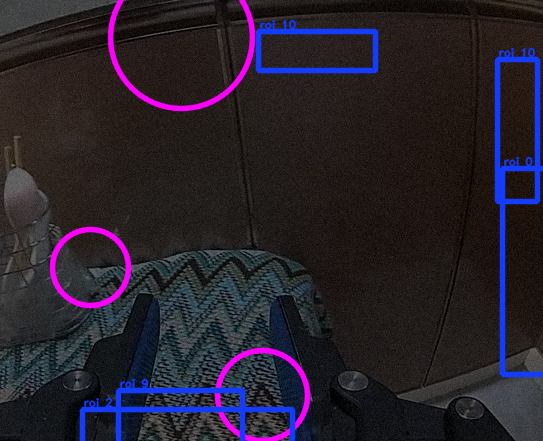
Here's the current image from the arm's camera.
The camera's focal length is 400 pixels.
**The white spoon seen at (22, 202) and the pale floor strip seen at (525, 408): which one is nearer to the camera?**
The white spoon.

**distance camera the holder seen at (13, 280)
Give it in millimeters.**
302 millimeters.

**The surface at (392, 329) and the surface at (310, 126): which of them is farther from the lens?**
The surface at (392, 329).

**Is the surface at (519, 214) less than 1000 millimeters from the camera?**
Yes.

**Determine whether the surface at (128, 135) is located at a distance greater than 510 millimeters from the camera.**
No.

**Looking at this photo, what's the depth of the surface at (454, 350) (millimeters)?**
658 millimeters.

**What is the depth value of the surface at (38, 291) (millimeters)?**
316 millimeters.

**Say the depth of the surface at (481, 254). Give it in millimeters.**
551 millimeters.

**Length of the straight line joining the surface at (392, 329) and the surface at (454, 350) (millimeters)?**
176 millimeters.

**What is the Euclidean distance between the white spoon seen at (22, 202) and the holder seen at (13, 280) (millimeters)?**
86 millimeters.

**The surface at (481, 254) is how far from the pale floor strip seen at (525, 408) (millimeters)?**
458 millimeters.

